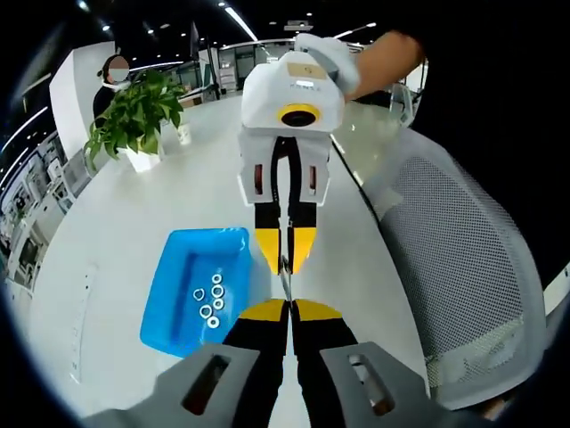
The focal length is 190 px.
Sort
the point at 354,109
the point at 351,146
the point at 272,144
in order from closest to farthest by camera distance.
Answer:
the point at 272,144, the point at 351,146, the point at 354,109

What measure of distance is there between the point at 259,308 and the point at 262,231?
2.94 inches

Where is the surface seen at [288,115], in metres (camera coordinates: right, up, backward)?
(0.000, 0.062, -0.107)

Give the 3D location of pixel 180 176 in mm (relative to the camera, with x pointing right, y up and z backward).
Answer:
(-291, 101, -441)

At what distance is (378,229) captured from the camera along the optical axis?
0.942ft

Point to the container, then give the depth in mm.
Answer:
(175, 308), 198 mm

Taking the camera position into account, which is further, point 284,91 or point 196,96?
point 196,96

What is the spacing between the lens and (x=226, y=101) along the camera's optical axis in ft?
4.182

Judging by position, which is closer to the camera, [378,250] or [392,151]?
[378,250]

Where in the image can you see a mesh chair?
(455, 258)

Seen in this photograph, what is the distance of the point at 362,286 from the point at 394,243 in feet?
0.378

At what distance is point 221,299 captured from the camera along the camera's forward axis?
21.5cm

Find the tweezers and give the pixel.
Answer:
(285, 281)

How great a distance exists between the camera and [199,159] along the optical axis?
506 mm

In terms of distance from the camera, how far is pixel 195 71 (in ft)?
12.801

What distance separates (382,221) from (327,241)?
130 millimetres

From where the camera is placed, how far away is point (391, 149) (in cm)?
29.9

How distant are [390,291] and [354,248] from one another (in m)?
0.085

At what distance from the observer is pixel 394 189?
301 millimetres

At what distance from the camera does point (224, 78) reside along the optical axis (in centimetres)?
447.3
